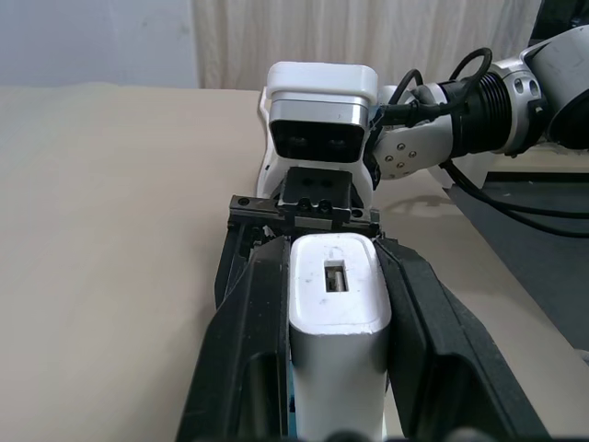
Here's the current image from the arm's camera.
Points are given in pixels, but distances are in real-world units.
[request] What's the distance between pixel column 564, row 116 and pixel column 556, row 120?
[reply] ~0.5cm
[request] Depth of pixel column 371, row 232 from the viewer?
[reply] ~18.2cm
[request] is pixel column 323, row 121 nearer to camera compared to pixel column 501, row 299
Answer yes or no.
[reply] Yes
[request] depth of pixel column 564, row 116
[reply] ~23.4cm
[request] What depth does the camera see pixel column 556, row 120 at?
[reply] ~23.8cm
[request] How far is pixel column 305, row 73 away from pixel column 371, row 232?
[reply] ~8.2cm
